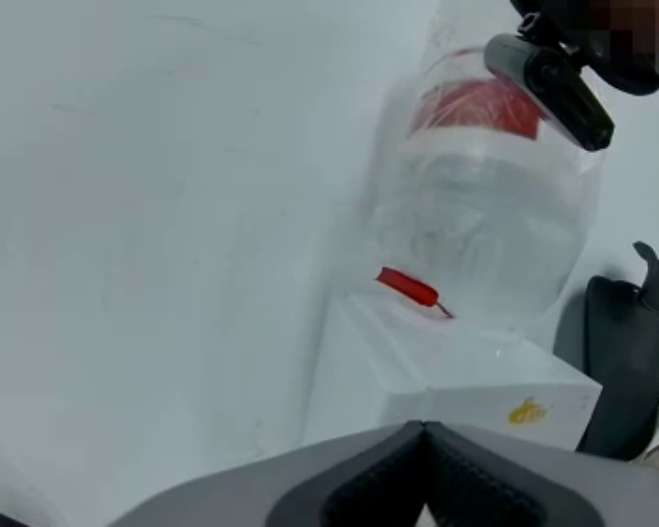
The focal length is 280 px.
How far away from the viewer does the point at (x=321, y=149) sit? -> 41.2 cm
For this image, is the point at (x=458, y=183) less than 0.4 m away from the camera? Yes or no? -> yes
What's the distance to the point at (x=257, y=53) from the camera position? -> 38.4 cm
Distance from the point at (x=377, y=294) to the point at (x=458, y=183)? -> 23.5 cm
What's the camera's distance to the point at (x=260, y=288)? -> 43.1 cm
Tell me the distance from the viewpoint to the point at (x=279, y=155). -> 40.8 cm
